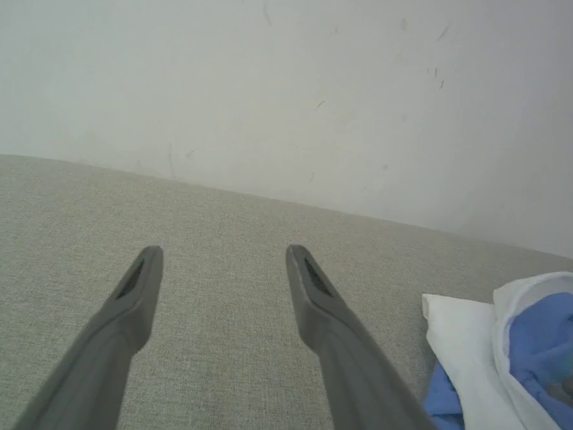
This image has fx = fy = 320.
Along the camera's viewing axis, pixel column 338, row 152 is 58.9 centimeters out.
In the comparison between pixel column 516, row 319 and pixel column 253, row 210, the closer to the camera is pixel column 516, row 319.
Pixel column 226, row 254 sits 30.3 centimeters from the camera.
